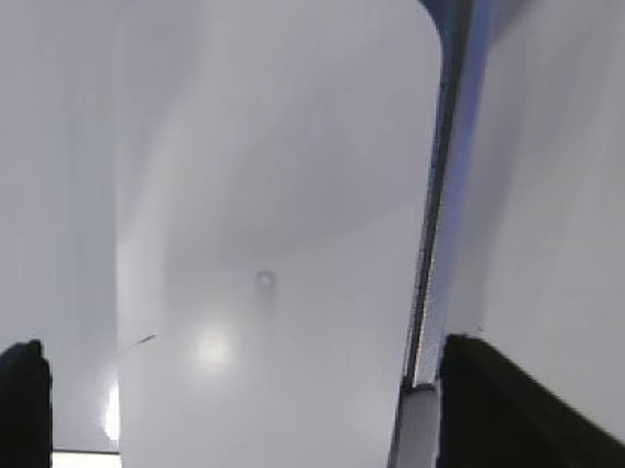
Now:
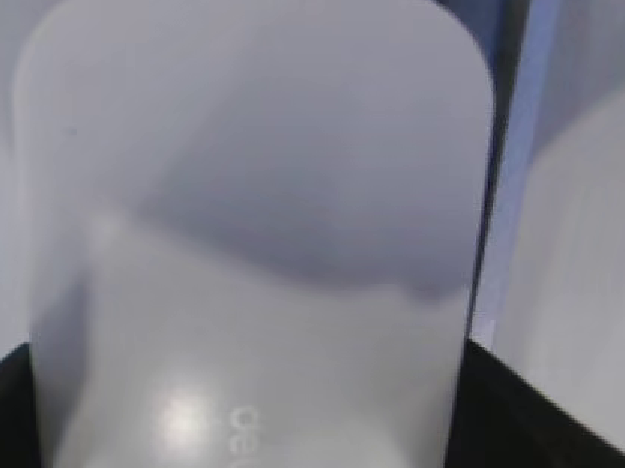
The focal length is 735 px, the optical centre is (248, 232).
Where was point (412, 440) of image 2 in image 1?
[383, 308]
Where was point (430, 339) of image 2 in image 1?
[396, 228]
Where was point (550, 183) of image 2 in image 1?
[500, 141]
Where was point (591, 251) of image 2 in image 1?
[533, 197]
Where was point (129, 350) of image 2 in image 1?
[181, 228]
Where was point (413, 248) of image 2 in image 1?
[384, 158]
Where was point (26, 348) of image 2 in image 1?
on the gripper
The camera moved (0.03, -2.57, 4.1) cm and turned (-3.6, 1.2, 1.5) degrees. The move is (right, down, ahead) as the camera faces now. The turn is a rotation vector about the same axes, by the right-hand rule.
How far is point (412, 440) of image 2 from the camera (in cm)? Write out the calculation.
Match in image 1: (383, 308)
Lens distortion: small
Without the rotation = (383, 308) rotated by (3.6, -1.2, -1.5) degrees = (368, 258)
Shift in y = 258 - 440 = -182 px
Pixels from centre = 258 - 232 = 26 px
Depth = (focal length * move down - pixels from centre * move ahead) / shift = (735 * (-2.57) - 26 * 4.1) / (-182) = (-1888.95 - 106.6) / (-182) = -1995.55 / (-182) = 11.0 cm
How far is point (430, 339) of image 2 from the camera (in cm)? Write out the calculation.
Match in image 1: (396, 228)
Lens distortion: small
Without the rotation = (396, 228) rotated by (3.6, -1.2, -1.5) degrees = (380, 178)
Shift in y = 178 - 339 = -161 px
Pixels from centre = 178 - 232 = -54 px
Depth = (focal length * move down - pixels from centre * move ahead) / shift = (735 * (-2.57) - (-54) * 4.1) / (-161) = (-1888.95 - (-221.4)) / (-161) = -1667.55 / (-161) = 10.4 cm
